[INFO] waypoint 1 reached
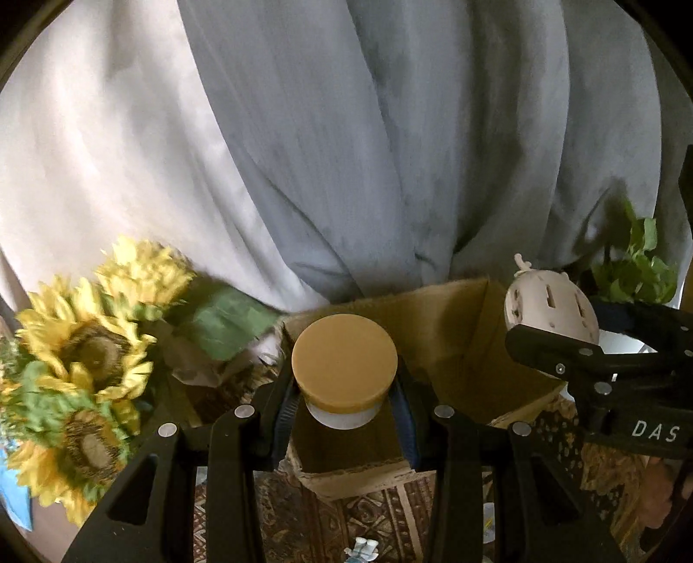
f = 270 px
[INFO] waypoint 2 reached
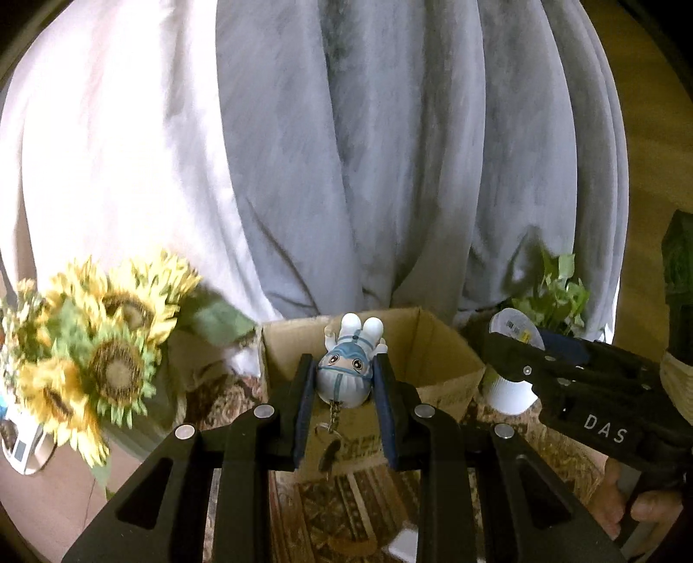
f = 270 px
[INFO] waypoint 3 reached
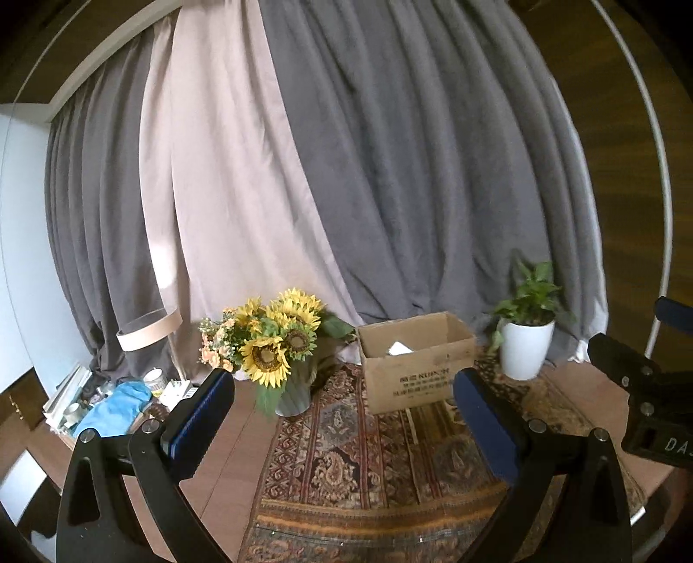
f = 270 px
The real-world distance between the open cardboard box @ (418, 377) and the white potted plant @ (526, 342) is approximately 0.25 m.
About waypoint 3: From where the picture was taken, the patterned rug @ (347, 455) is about 0.43 m away.
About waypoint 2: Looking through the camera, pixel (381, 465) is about 0.29 m away.
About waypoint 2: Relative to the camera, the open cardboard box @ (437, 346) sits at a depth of 0.34 m.
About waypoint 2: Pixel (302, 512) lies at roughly 0.22 m from the camera.
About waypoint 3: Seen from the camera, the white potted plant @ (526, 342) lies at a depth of 0.46 m.
